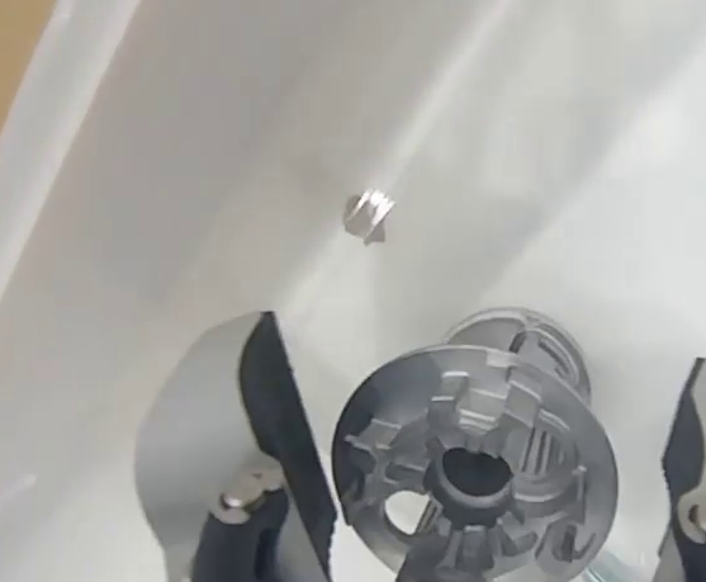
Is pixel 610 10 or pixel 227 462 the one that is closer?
pixel 227 462

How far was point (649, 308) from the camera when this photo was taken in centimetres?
16.2

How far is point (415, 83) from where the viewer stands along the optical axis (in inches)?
6.50

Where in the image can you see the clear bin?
(13,198)

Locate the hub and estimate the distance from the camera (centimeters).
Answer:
(475, 483), 11.9 centimeters

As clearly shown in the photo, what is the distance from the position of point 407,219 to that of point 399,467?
3.17 inches

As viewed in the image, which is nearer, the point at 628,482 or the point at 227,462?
the point at 227,462

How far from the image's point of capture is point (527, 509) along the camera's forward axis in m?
0.117

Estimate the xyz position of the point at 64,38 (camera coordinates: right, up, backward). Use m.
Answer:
(-0.041, 0.036, -0.096)

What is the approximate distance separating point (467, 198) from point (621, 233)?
0.044 metres

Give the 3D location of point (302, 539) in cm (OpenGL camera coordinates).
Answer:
(-0.8, -3.9, -9.3)

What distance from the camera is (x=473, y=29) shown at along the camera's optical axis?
15.8 centimetres

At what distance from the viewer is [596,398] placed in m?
0.173

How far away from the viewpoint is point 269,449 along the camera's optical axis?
0.104 m

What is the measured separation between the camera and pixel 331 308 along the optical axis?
0.193 m

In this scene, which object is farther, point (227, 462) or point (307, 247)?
point (307, 247)

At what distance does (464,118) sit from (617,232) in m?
0.052

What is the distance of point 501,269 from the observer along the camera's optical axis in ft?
0.571

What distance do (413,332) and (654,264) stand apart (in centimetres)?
7.3
